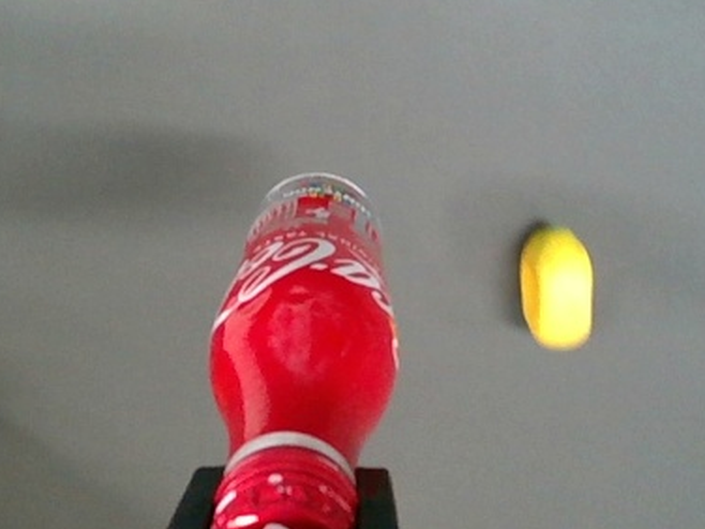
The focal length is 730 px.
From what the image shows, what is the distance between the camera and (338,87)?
45.9 centimetres

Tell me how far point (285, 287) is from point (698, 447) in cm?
53.3

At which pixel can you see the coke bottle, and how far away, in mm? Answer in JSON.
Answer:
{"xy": [302, 342], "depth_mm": 167}

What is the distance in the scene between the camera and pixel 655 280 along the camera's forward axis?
527mm

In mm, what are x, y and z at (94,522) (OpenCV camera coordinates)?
(-224, 224, 617)

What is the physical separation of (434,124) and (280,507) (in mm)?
377

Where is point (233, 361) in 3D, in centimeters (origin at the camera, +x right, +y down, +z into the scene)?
(-2.8, 2.3, 17.1)

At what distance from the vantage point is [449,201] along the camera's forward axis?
0.496 meters

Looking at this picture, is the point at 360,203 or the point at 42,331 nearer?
the point at 360,203

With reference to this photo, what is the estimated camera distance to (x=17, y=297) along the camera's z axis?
0.518 metres

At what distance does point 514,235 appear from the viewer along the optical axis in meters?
0.508

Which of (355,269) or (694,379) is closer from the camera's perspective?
(355,269)

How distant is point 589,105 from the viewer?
18.47 inches

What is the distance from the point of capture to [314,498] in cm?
12.7

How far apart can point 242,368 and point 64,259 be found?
1.261ft

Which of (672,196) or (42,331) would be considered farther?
(42,331)

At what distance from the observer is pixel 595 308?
1.760ft
